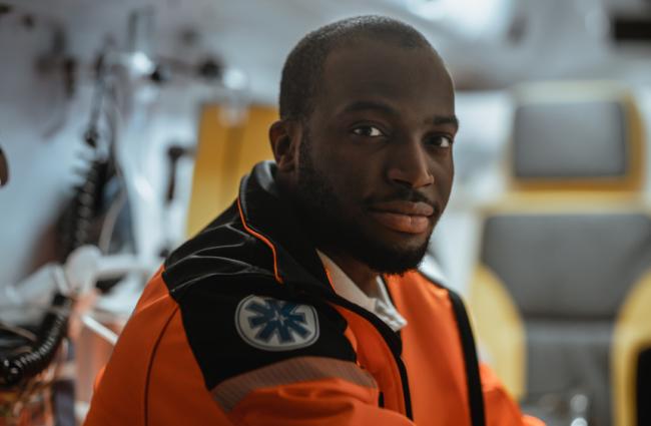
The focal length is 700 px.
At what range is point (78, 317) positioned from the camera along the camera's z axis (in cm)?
91

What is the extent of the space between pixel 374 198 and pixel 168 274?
0.19 meters

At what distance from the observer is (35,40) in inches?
39.9

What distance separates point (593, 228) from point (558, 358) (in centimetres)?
36

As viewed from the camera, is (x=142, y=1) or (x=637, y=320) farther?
(x=637, y=320)

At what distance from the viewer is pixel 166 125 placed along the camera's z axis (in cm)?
144

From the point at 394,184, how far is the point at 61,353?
1.68 ft

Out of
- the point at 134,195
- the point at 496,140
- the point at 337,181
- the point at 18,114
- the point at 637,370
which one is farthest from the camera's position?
the point at 496,140

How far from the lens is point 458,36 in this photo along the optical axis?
2.04 m

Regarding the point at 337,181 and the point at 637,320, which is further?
the point at 637,320

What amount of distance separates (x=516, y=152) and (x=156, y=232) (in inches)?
45.0

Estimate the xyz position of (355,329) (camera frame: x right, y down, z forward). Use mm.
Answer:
(26, 103, 627)

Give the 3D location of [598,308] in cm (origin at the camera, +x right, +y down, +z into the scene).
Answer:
(71, 25, 184)

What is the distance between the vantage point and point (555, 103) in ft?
6.74

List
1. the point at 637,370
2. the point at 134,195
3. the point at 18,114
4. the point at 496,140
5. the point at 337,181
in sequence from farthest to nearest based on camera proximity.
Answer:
the point at 496,140 > the point at 637,370 > the point at 134,195 > the point at 18,114 > the point at 337,181

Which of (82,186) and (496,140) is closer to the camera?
(82,186)

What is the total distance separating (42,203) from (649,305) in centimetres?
145

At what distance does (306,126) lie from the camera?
2.08 feet

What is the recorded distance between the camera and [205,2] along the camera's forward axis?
1263 millimetres

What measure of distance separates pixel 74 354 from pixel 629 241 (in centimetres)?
147

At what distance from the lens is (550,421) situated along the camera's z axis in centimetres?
131

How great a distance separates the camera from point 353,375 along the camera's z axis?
56 cm

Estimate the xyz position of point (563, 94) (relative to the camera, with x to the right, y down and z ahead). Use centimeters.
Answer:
(70, -35, 206)
